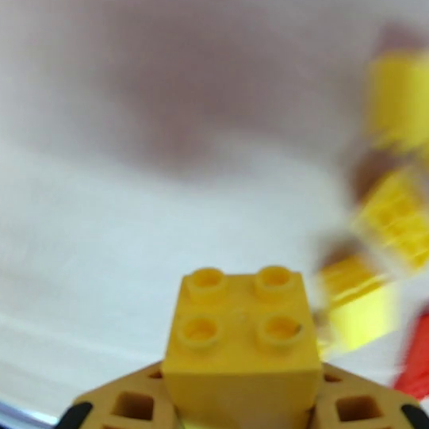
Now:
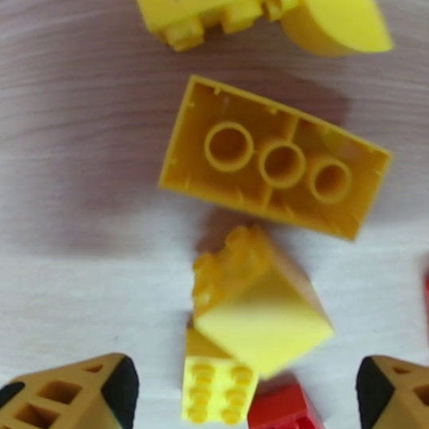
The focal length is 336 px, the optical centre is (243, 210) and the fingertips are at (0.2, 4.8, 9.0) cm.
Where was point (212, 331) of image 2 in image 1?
[348, 313]
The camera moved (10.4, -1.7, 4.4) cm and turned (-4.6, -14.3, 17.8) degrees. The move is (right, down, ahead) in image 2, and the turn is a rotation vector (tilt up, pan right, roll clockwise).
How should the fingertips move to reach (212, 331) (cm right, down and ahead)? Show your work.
In image 1: (348, 313)
Lens distortion: small
Without the rotation = (348, 313) rotated by (4.6, 14.3, -17.8) degrees = (473, 241)
Disparity in x = 473 − 212 = 261 px
Pixels from centre = 473 − 243 = 230 px
Depth = (focal length × move right − pixels from centre × move ahead) / disparity = (336 × 10.4 − 230 × 4.4) / 261 = (3494.4 − 1012) / 261 = 2482.4 / 261 = 9.5 cm
Right of the camera ≈ -0.9 cm
Down from the camera ≈ 3.6 cm
Offset = (right, down, depth) − fingertips = (-0.9, 3.6, 9.5) − (0.2, 4.8, 9.0) = (-1.1, -1.2, 0.5) cm
Between the fingers? maybe
